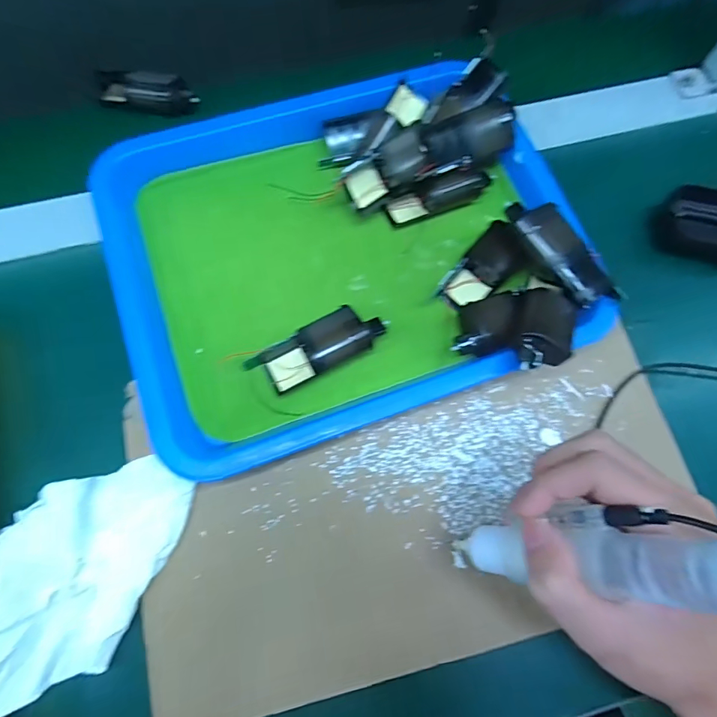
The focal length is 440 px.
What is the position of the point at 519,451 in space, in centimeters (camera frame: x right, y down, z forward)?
(11.2, 6.5, 30.9)

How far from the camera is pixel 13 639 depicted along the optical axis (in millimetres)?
246

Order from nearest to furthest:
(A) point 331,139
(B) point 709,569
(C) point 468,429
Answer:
(B) point 709,569 < (C) point 468,429 < (A) point 331,139

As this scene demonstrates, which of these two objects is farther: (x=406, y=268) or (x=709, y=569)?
(x=406, y=268)

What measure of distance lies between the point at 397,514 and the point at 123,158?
0.317 metres

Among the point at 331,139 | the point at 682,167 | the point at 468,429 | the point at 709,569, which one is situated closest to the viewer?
the point at 709,569

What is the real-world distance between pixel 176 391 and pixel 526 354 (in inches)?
9.07

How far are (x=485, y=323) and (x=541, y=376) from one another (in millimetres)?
60

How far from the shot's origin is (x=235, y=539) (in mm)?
288

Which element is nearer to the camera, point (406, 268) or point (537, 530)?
point (537, 530)

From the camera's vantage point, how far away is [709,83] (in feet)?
1.348

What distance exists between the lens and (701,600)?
0.157 m

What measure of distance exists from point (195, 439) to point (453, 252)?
234 mm

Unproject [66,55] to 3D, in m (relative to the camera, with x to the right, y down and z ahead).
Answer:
(-0.672, -0.696, 1.021)

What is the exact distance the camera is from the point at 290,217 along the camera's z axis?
35.1cm

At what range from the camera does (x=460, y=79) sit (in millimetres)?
355

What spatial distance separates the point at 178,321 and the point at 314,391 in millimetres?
112

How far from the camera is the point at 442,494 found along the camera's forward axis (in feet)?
0.986

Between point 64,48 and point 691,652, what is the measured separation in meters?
1.459

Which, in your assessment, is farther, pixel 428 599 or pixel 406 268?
pixel 406 268

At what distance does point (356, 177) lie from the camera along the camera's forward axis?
1.099ft

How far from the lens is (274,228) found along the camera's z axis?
1.146 feet

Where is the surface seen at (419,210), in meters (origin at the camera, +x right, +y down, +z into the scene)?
(0.049, -0.118, 0.352)
